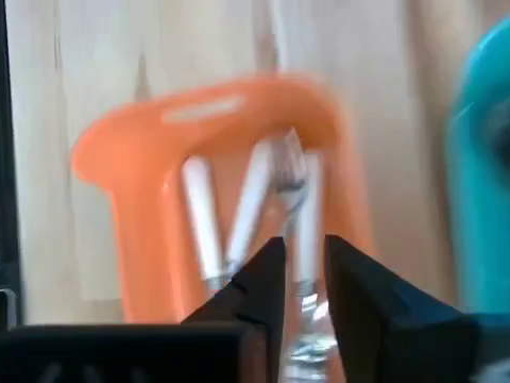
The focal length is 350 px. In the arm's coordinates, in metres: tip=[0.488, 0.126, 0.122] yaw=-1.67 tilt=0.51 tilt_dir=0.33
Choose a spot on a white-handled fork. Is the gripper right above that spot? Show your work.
White-handled fork: at (300, 230)
Where the gripper would land: (331, 238)
Error right in the picture ≈ -0.021 m
Error up in the picture ≈ 0.006 m
Picture right, in the arm's axes = (cos(yaw), sin(yaw)) = (cos(-1.67), sin(-1.67)) = (-0.099, -0.995)
Picture up, in the arm's axes = (-sin(yaw), cos(yaw)) = (0.995, -0.099)
Move = error right · picture right + error up · picture up = -0.021 · (-0.099, -0.995) + 0.006 · (0.995, -0.099) = (0.008, 0.020) m
New position = tip + move = (0.488, 0.126) + (0.008, 0.020) = (0.496, 0.146) m
Distance to move = √(0.008² + 0.020²) = 0.022 m
Lined up (within 0.02 m)? 0.022 ≥ 0.02, so no
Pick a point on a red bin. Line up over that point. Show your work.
Red bin: at (128, 222)
Where the gripper would land: (331, 238)
Error right in the picture ≈ -0.121 m
Error up in the picture ≈ 0.010 m
Picture right, in the arm's axes = (cos(yaw), sin(yaw)) = (cos(-1.67), sin(-1.67)) = (-0.099, -0.995)
Picture up, in the arm's axes = (-sin(yaw), cos(yaw)) = (0.995, -0.099)
Move = error right · picture right + error up · picture up = -0.121 · (-0.099, -0.995) + 0.010 · (0.995, -0.099) = (0.022, 0.119) m
New position = tip + move = (0.488, 0.126) + (0.022, 0.119) = (0.510, 0.245) m
Distance to move = √(0.022² + 0.119²) = 0.121 m
Lined up already (within 0.02 m)? 0.121 ≥ 0.02, so no
